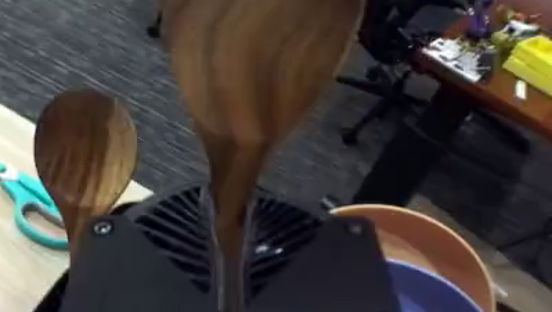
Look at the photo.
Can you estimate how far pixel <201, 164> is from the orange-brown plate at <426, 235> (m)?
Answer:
About 1.53 m
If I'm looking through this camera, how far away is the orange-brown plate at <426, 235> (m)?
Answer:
About 0.49 m
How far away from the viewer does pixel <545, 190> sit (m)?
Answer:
About 2.69 m
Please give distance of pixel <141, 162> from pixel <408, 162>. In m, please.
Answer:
About 0.93 m
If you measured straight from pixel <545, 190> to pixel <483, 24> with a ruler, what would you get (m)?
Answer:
About 1.65 m
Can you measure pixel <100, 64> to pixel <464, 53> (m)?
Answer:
About 1.52 m
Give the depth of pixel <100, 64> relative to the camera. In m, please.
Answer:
About 2.20 m
